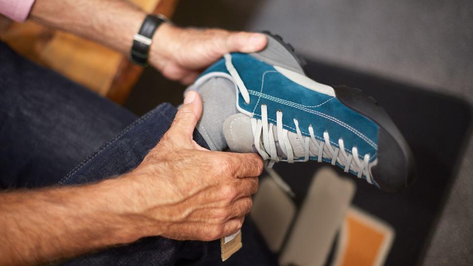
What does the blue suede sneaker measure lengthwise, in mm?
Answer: 284 millimetres
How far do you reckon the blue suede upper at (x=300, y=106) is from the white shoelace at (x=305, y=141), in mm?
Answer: 43 millimetres
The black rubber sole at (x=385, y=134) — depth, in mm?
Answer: 462 millimetres
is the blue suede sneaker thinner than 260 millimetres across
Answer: yes
